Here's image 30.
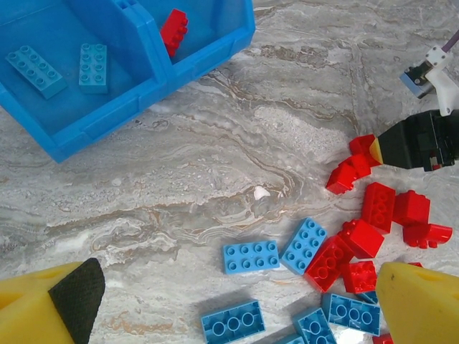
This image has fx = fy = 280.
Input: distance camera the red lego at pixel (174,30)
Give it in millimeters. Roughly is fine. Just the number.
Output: 386
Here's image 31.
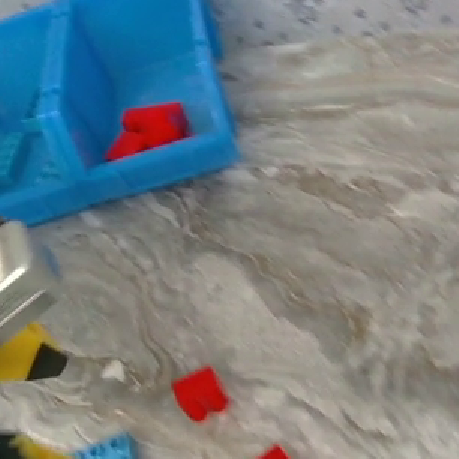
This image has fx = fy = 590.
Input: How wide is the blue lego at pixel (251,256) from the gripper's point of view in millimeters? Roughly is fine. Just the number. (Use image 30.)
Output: 32
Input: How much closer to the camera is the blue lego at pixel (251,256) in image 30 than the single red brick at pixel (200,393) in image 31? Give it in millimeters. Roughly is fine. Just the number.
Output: 97
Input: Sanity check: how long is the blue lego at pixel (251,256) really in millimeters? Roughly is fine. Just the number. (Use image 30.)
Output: 65
